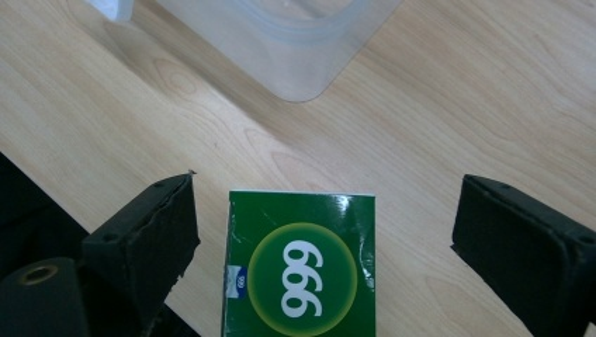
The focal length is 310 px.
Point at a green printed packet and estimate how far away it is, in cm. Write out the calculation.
Location: (298, 287)
Opposite edges: (227, 263), (374, 263)
Span in the image = 374 − 227 = 147 px
Physical span ≈ 7.3 cm
Depth = focal length × physical span ÷ span in the image = 310 × 7.3 ÷ 147 = 15.4 cm
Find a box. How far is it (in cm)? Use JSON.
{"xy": [293, 40], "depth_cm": 15.5}
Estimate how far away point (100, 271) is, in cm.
6.0
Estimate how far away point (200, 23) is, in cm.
23.4
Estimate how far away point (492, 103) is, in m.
0.25
